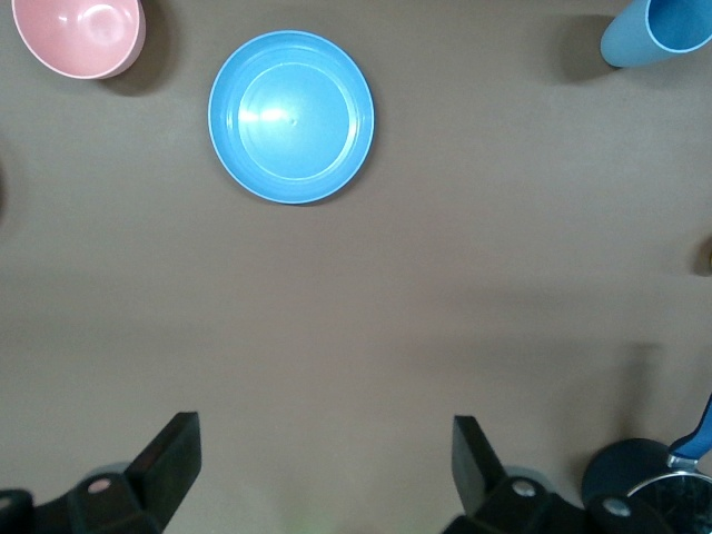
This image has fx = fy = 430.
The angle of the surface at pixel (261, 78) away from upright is 81 deg.
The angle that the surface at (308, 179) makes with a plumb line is 76 deg.
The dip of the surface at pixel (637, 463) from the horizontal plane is 83 deg.
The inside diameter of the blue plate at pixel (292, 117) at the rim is 7.3 inches.
